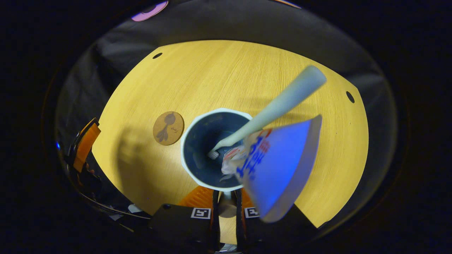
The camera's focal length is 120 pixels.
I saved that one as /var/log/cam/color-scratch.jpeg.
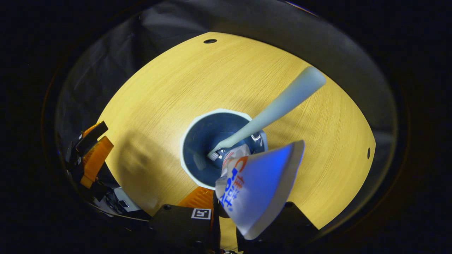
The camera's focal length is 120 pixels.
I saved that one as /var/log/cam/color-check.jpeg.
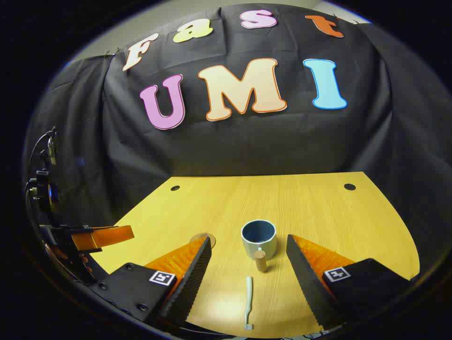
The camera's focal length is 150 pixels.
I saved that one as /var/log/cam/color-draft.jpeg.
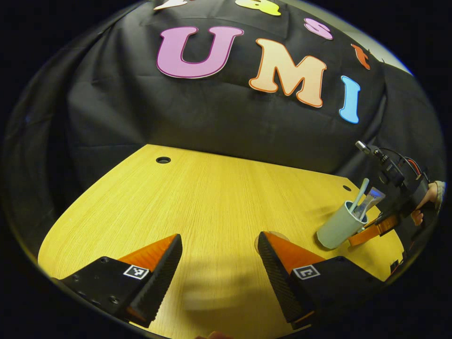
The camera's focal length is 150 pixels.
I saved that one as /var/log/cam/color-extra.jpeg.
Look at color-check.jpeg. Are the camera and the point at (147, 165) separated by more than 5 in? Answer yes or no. Yes.
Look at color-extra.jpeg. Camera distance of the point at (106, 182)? Around 13.0 in.
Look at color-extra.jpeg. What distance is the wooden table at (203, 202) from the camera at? Around 13.9 in.
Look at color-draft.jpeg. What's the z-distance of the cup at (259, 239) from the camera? Around 12.9 in.
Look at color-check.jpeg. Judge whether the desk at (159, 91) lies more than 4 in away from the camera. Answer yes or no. Yes.
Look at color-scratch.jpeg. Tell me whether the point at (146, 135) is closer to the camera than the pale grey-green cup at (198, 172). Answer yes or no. No.
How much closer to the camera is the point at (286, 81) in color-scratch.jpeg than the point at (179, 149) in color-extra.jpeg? 15.6 in.
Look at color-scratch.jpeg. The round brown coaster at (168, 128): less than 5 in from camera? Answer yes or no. No.
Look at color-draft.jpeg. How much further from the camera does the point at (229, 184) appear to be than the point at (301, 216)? Around 11.8 in.
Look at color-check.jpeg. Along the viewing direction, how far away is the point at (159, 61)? Around 10.1 in.
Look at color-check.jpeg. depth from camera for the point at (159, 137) Around 7.9 in.
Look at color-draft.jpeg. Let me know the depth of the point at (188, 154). Around 31.3 in.
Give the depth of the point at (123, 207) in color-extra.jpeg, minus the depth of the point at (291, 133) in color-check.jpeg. 3.3 in.
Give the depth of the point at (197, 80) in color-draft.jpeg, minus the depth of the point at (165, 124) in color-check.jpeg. 15.7 in.
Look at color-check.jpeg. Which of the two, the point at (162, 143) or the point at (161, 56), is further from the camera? The point at (161, 56).
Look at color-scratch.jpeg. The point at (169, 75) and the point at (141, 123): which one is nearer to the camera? The point at (141, 123).
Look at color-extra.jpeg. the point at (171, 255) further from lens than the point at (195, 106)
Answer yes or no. No.
